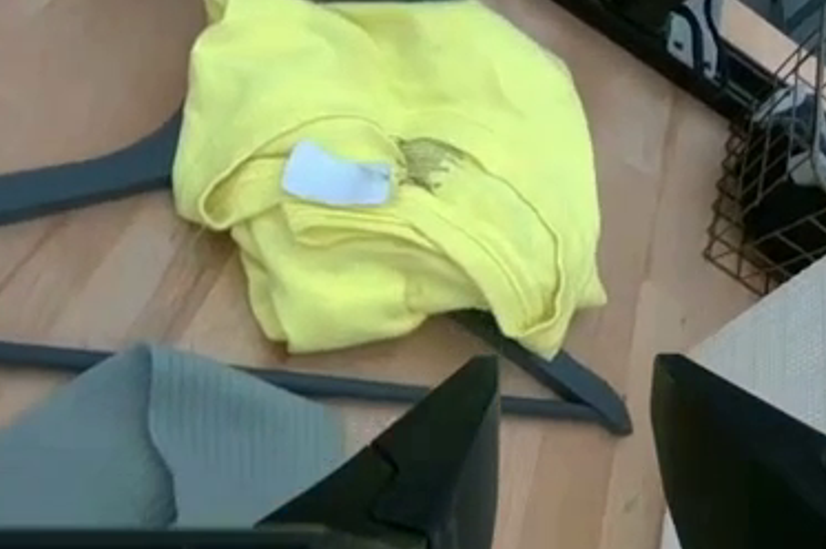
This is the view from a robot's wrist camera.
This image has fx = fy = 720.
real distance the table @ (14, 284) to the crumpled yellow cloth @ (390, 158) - 17.4 cm
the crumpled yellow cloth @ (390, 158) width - 22.4 cm
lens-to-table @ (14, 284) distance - 29.6 cm
